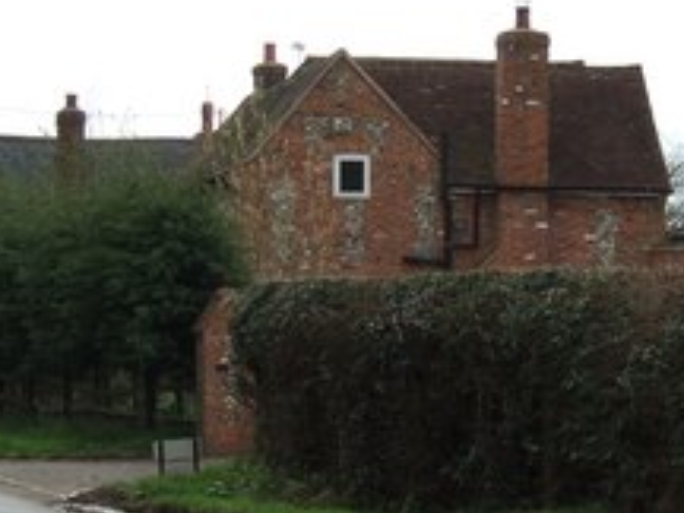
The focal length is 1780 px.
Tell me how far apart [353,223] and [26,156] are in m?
31.7

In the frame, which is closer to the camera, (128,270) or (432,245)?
(128,270)

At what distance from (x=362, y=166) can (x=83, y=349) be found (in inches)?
487

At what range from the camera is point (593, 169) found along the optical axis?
44.9 metres

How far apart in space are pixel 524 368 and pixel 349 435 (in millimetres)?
3313

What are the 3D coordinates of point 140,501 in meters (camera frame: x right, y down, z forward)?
(-2.54, 3.13, 23.38)

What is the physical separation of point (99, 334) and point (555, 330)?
1683cm

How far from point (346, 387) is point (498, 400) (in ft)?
9.14

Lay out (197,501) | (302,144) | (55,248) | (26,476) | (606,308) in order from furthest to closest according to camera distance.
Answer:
1. (302,144)
2. (55,248)
3. (26,476)
4. (197,501)
5. (606,308)

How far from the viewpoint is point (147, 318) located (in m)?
32.1

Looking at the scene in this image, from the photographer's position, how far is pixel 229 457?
94.8 feet

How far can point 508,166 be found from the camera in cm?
4325

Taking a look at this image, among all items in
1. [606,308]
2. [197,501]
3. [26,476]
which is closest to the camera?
[606,308]

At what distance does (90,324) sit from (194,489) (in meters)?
10.5

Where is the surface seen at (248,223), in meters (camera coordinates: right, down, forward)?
(-2.17, -0.79, 42.56)

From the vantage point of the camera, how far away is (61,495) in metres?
25.7

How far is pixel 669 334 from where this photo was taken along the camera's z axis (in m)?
15.8

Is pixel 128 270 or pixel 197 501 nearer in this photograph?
pixel 197 501

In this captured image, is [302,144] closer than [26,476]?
No

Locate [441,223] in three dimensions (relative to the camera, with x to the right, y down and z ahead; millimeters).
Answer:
(2502, -833, 44831)

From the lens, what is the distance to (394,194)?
146ft

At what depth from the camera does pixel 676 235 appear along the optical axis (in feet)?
139

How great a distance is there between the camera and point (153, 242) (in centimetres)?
3247
